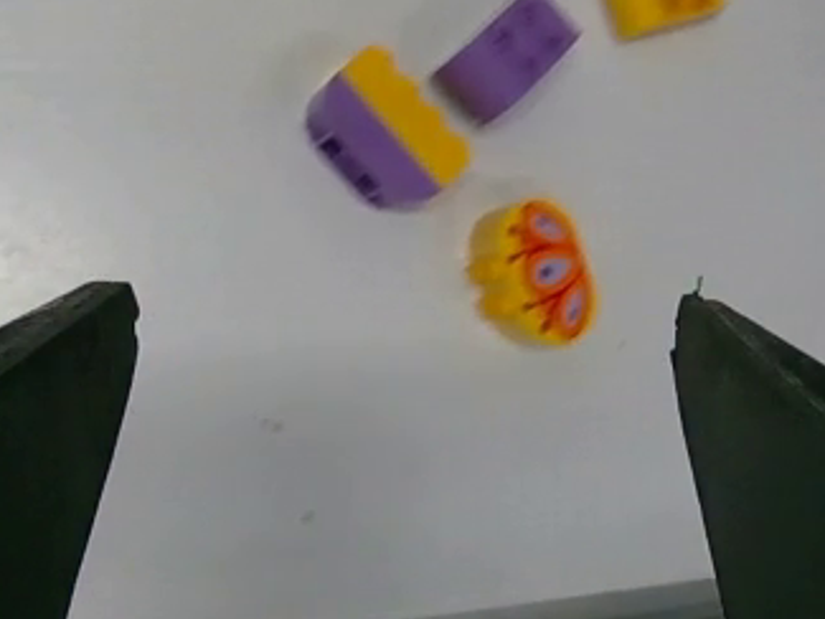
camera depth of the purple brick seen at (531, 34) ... 421mm.
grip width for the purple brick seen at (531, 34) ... 31mm.
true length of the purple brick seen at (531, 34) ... 59mm.
